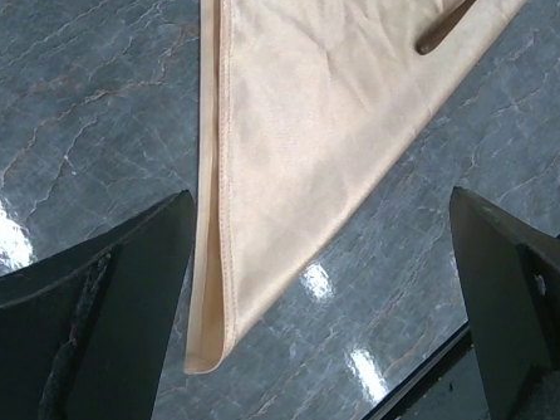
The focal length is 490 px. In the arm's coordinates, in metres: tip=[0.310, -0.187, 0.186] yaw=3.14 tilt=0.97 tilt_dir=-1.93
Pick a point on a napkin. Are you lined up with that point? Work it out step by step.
Napkin: pixel (330, 24)
Spot straight below the gripper: (197, 170)
Gap right in the image ≈ 0.092 m
Gap up in the image ≈ 0.099 m
Image right, in the arm's axes = (cos(yaw), sin(yaw)) = (cos(3.14), sin(3.14)) = (-1.000, 0.002)
Image up, in the arm's axes = (-sin(yaw), cos(yaw)) = (-0.002, -1.000)
Move = gap right · image right + gap up · image up = 0.092 · (-1.000, 0.002) + 0.099 · (-0.002, -1.000) = (-0.092, -0.099) m
Goal = tip + move = (0.310, -0.187) + (-0.092, -0.099) = (0.218, -0.286) m
Length of the move = √((-0.092)² + (-0.099)²) = 0.135 m
Lined up (within 0.02 m)? 0.135 ≥ 0.02, so no
